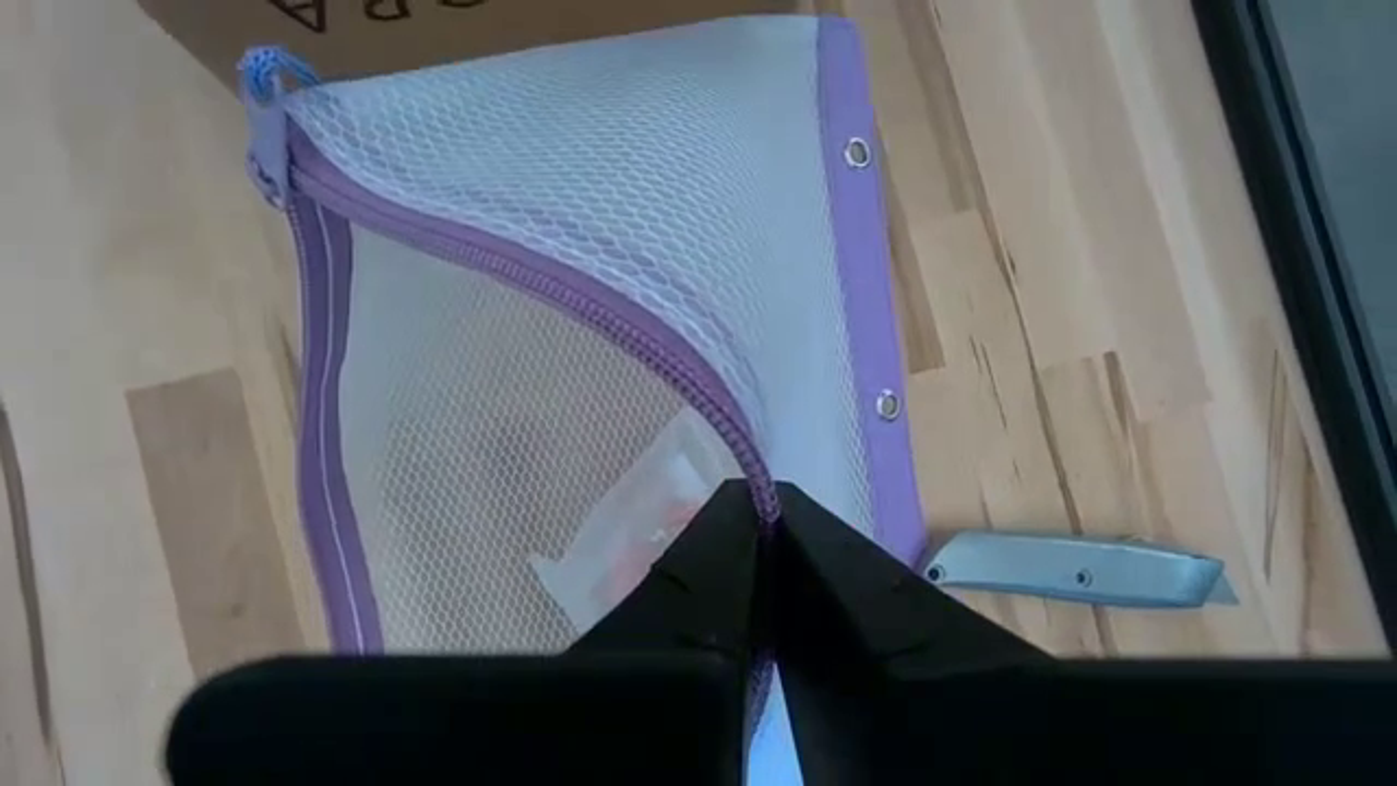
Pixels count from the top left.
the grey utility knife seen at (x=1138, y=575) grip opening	28 mm
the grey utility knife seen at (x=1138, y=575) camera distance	321 mm
